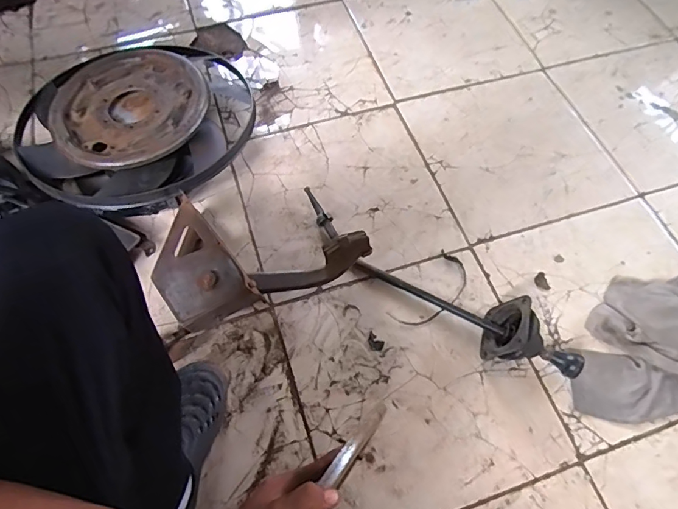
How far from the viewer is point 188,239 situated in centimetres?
81.7

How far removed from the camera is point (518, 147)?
96.0 cm

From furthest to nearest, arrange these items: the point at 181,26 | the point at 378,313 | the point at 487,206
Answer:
the point at 181,26 → the point at 487,206 → the point at 378,313

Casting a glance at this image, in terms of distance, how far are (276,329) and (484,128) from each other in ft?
2.081

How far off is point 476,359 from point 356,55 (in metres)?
0.756

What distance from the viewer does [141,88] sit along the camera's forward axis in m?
0.863

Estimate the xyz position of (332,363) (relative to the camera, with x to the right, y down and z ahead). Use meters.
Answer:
(-0.012, 0.187, 0.757)

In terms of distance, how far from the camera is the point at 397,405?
73.0 cm

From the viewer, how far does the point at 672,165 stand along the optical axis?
93.7 cm

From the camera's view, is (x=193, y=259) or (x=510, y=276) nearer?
(x=193, y=259)

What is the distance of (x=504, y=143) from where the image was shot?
964mm

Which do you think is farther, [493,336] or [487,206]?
[487,206]

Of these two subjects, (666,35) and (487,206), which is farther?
(666,35)

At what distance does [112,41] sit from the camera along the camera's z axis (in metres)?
1.074

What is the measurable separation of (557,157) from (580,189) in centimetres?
8.8

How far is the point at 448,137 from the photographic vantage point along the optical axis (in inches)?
38.27

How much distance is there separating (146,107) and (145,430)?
0.629 metres

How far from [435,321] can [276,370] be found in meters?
0.295

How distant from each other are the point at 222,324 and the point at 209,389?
0.132 metres

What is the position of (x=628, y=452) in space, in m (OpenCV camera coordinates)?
(0.462, 0.315, 0.705)

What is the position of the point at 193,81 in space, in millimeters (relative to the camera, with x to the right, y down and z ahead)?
(-282, -336, 858)

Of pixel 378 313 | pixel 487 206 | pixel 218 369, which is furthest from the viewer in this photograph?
pixel 487 206

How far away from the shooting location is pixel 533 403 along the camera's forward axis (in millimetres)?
738
